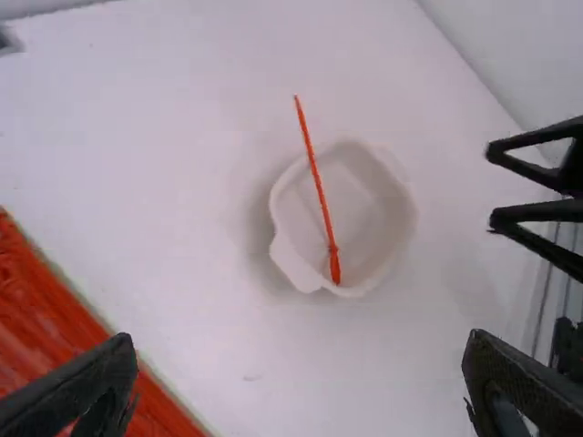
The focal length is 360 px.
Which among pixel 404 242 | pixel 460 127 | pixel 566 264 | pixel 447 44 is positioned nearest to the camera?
pixel 566 264

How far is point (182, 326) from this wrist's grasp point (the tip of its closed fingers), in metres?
0.223

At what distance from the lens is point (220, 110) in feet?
1.295

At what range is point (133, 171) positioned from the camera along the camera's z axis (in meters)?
0.318

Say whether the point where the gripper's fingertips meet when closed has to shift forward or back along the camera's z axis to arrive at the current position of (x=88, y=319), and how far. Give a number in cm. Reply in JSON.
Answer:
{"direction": "forward", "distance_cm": 15.5}

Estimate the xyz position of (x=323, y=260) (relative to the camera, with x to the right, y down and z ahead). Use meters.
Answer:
(0.026, 0.042, 0.383)

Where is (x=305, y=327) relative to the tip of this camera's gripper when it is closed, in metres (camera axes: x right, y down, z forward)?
(0.006, 0.068, 0.251)

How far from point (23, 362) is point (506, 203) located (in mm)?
697

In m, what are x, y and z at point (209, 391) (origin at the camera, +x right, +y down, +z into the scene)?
(-0.071, 0.136, 0.281)

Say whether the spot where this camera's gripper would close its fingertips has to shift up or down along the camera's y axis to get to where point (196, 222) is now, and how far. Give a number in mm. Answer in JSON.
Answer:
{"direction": "up", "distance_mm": 34}

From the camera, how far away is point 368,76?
569 millimetres

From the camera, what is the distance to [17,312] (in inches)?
9.07

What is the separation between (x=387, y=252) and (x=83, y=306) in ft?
0.966

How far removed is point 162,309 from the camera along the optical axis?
287mm

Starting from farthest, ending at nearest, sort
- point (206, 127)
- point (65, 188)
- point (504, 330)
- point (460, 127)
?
point (460, 127) → point (504, 330) → point (206, 127) → point (65, 188)

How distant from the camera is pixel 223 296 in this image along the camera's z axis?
12.45 inches

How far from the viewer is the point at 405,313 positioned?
1.367ft

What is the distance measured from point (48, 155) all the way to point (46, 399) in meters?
0.290

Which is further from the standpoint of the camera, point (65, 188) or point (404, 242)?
point (404, 242)

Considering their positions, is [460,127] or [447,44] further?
[447,44]

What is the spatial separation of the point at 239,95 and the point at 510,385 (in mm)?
404

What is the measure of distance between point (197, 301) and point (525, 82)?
825 mm

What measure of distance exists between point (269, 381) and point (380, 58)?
0.546 meters

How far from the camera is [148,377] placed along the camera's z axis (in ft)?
0.842

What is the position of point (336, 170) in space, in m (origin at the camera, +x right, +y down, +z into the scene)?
(0.046, -0.064, 0.443)

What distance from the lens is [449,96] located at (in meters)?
0.690

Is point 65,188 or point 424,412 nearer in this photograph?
point 65,188
